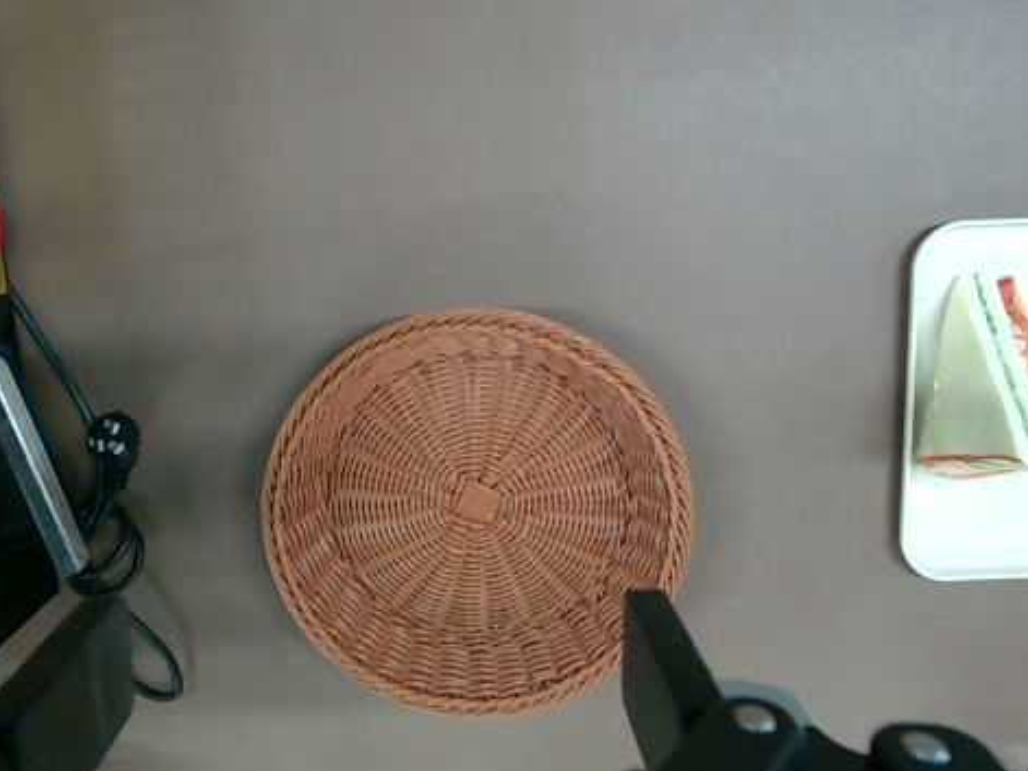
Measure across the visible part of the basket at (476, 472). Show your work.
Physical size ≈ 28.8 cm
Edge pixels: (348, 672), (600, 348)
Size in pixels = √((600 − 348)² + (672 − 348)²) = 410 px
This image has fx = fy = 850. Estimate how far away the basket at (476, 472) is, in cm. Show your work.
Distance from the camera = focal length × physical size / size in pixels = 850 × 28.8 / 410 = 59.7 cm
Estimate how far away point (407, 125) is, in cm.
58.5
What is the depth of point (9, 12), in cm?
57.7
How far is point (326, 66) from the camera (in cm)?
58.0
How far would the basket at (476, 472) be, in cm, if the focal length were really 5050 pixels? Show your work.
Distance from the camera = focal length × physical size / size in pixels = 5050 × 28.8 / 410 = 354.7 cm
